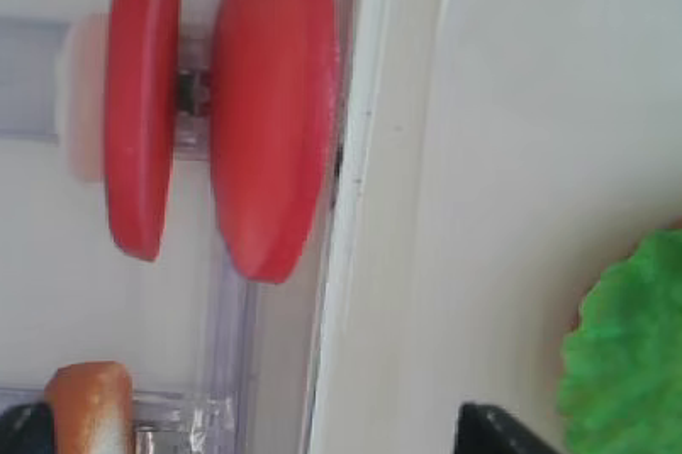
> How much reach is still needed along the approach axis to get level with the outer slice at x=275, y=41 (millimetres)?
roughly 70 millimetres
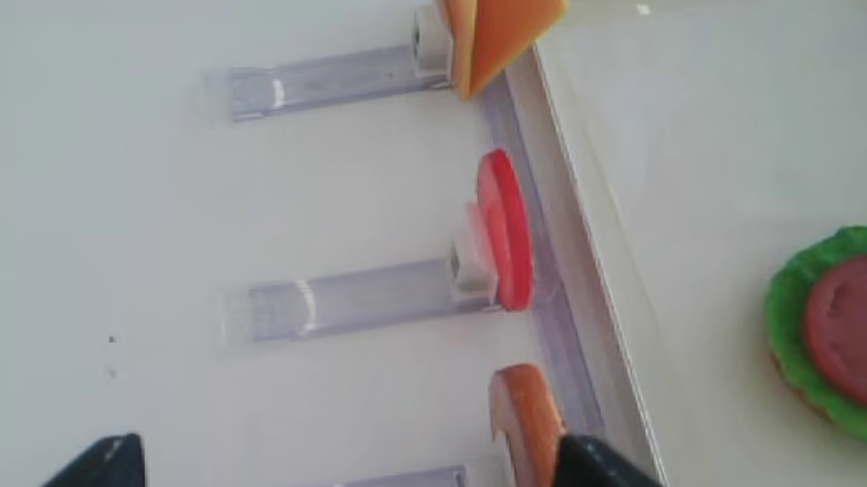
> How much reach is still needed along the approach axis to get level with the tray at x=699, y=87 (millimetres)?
roughly 386 millimetres
